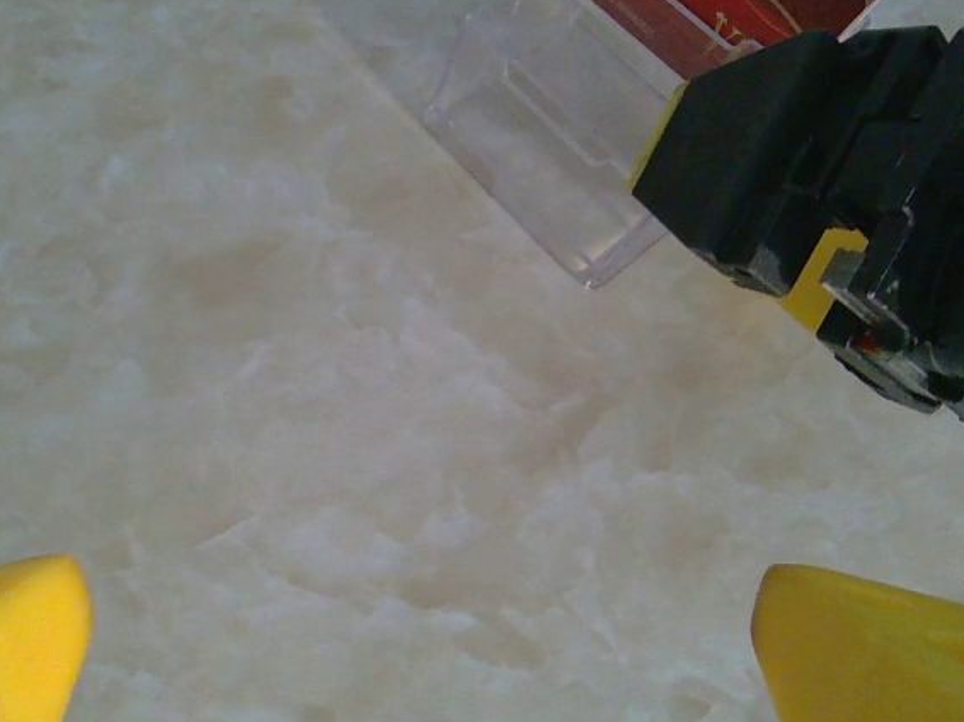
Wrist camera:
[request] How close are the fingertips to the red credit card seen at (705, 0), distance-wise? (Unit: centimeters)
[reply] 24.3 cm, roughly.
